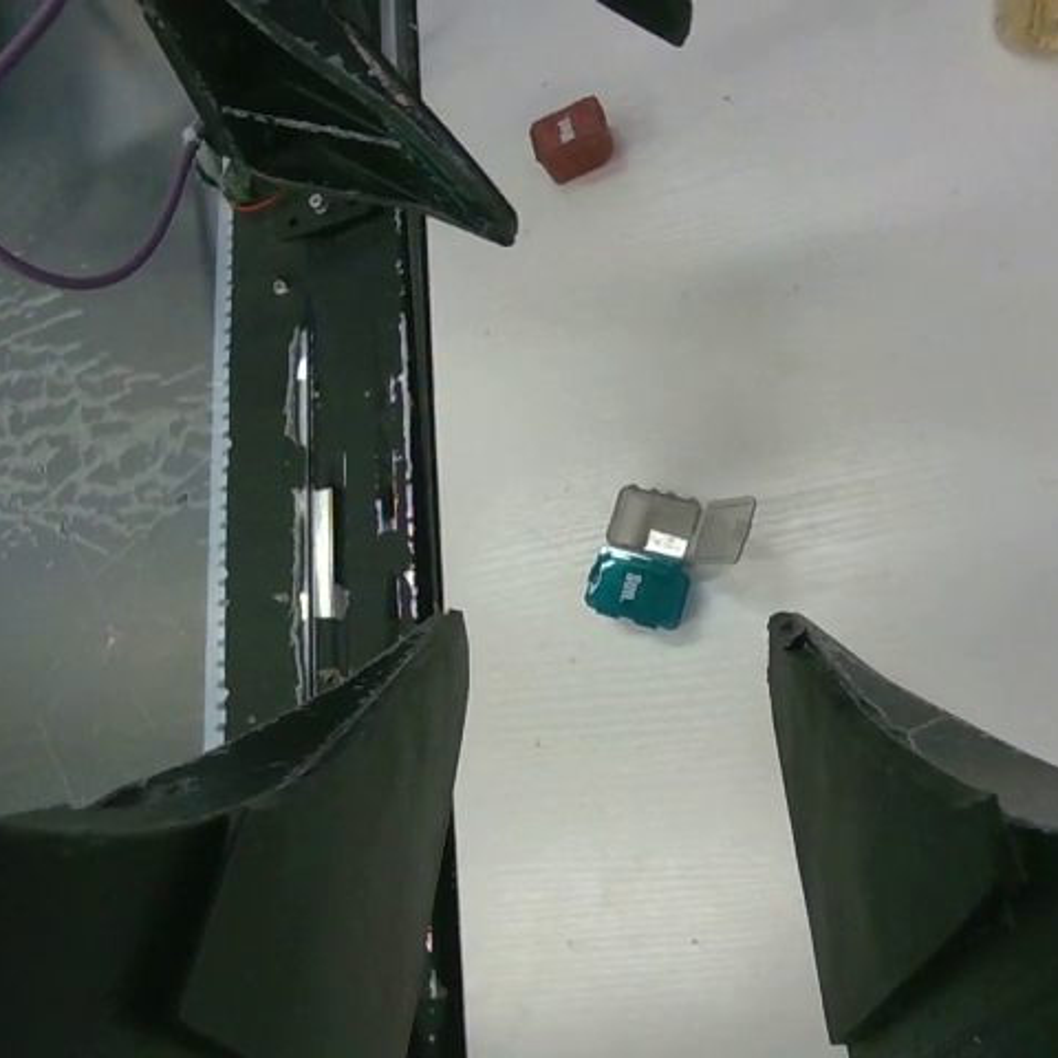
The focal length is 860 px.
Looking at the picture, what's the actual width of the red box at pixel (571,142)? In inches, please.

1.5 in.

